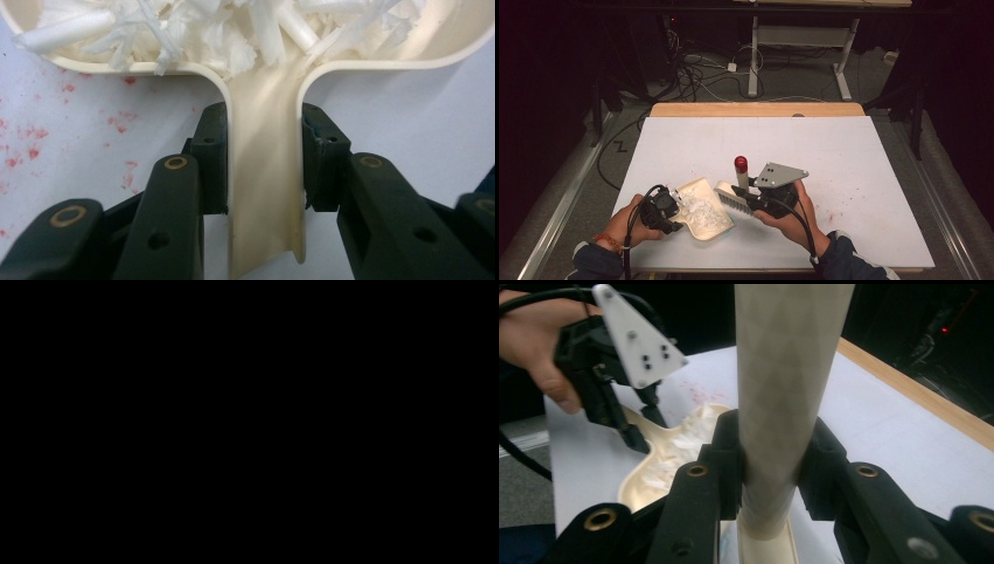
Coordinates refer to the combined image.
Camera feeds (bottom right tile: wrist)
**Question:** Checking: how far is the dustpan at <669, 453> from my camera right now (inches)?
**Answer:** about 11.0 inches

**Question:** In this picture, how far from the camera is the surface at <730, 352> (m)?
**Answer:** about 0.474 meters

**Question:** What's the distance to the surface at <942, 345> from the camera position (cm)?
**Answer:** about 165.3 centimeters

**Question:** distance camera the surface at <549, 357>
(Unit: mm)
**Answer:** about 203 millimeters

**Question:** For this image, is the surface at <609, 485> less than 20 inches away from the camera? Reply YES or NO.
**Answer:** YES

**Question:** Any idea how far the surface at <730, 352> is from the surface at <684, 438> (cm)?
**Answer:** about 24.1 centimeters

